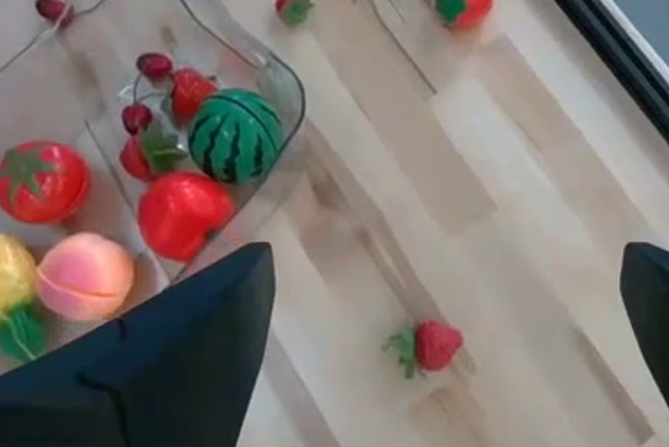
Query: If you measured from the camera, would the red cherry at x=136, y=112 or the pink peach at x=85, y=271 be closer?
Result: pink peach
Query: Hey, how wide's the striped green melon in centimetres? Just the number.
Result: 5.4
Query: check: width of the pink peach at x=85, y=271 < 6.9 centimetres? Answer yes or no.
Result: yes
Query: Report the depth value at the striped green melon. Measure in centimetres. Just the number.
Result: 35.9
